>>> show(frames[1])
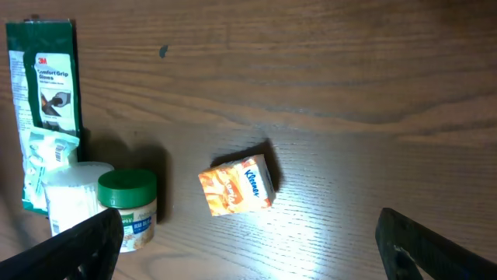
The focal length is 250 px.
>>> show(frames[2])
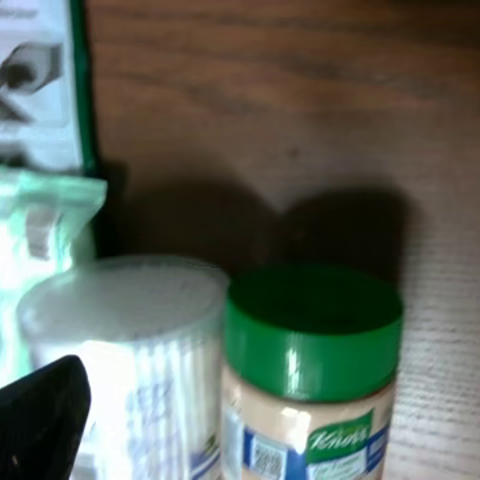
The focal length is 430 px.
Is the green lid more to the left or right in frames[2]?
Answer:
Right
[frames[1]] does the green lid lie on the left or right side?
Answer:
Left
